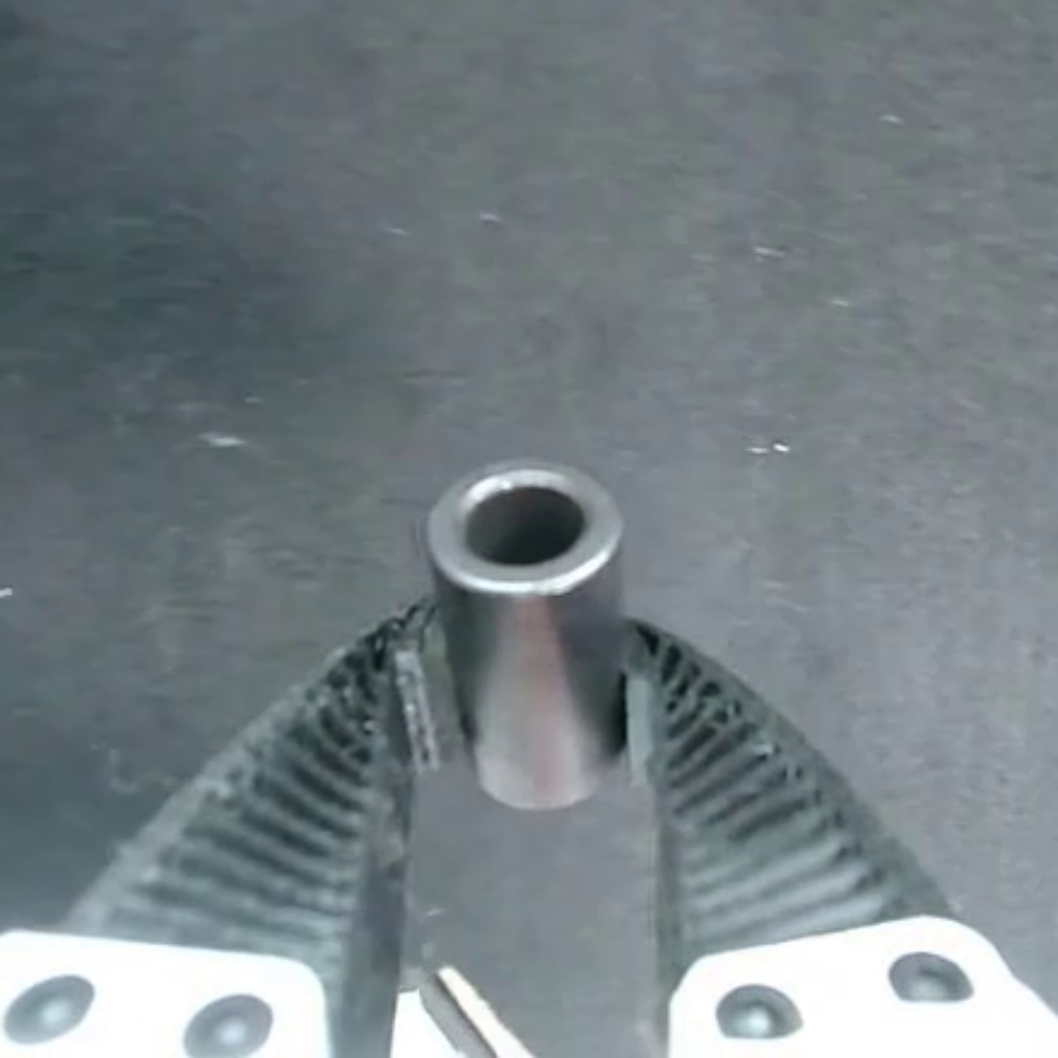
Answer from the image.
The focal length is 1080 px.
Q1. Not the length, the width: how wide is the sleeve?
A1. 18 mm.

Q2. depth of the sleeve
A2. 101 mm.

